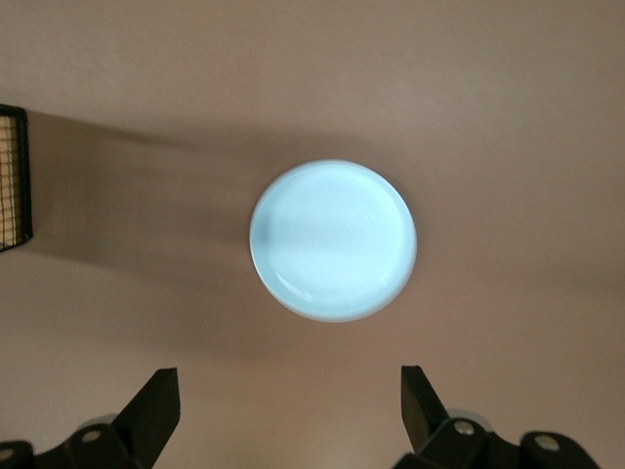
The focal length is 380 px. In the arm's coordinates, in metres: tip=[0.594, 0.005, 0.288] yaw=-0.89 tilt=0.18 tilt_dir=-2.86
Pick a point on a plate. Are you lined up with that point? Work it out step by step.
Plate: pixel (333, 240)
Spot straight below the gripper: (320, 220)
Error right in the picture ≈ 0.015 m
Error up in the picture ≈ -0.024 m
Picture right, in the arm's axes = (cos(yaw), sin(yaw)) = (cos(-0.89), sin(-0.89)) = (0.629, -0.777)
Picture up, in the arm's axes = (-sin(yaw), cos(yaw)) = (0.777, 0.629)
Move = error right · picture right + error up · picture up = 0.015 · (0.629, -0.777) + (-0.024) · (0.777, 0.629) = (-0.009, -0.027) m
Goal = tip + move = (0.594, 0.005) + (-0.009, -0.027) = (0.585, -0.022) m
Length of the move = √((-0.009)² + (-0.027)²) = 0.028 m
Lined up (within 0.02 m)? 0.028 ≥ 0.02, so no
